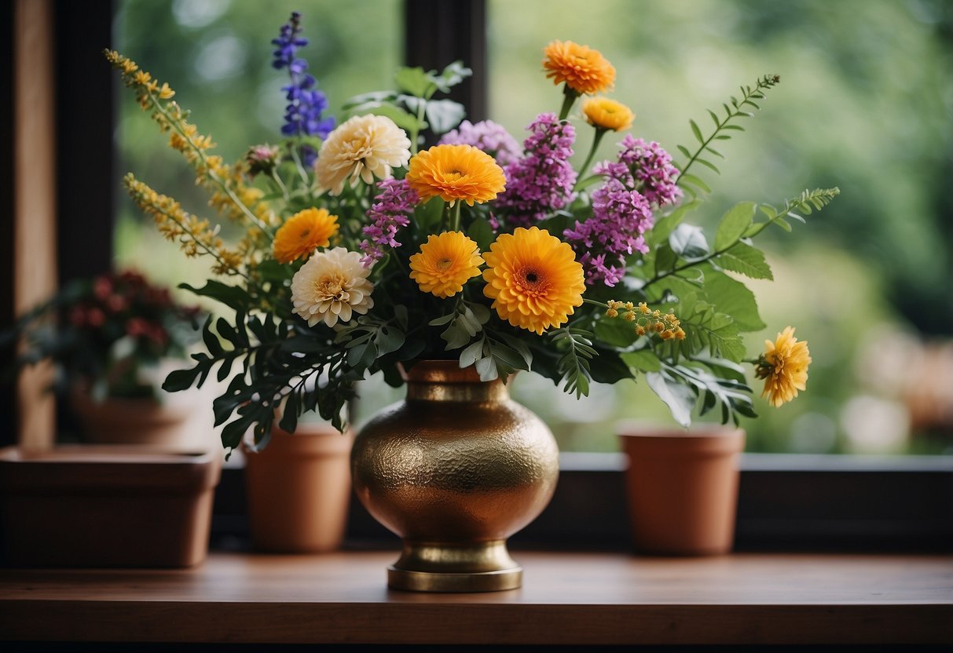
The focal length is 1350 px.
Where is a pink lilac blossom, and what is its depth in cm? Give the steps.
Pixel: (612, 226)
Edge pixels: (595, 282), (626, 165)
Size in pixels = sqrt((626 - 595)^2 + (282 - 165)^2) = 121 px
Real size ≈ 9.6 cm
Distance = focal length * real size / size in pixels = 1350 * 9.6 / 121 = 107.1 cm
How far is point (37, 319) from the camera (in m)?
1.353
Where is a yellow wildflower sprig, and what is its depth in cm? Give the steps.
Pixel: (196, 148)
Edge pixels: (108, 49), (269, 236)
Size in pixels = sqrt((269 - 108)^2 + (236 - 49)^2) = 247 px
Real size ≈ 20.6 cm
Distance = focal length * real size / size in pixels = 1350 * 20.6 / 247 = 112.6 cm
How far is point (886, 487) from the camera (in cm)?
136.7
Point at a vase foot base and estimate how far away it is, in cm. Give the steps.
Pixel: (453, 581)
Edge pixels: (387, 581), (522, 581)
Size in pixels = 522 - 387 = 135 px
Real size ≈ 11.0 cm
Distance = focal length * real size / size in pixels = 1350 * 11.0 / 135 = 110.0 cm
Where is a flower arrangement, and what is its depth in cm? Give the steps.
Pixel: (472, 246)
Edge pixels: (140, 206), (769, 269)
Size in pixels = sqrt((769 - 140)^2 + (269 - 206)^2) = 632 px
Real size ≈ 50.9 cm
Distance = focal length * real size / size in pixels = 1350 * 50.9 / 632 = 108.7 cm
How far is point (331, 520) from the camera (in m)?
1.301
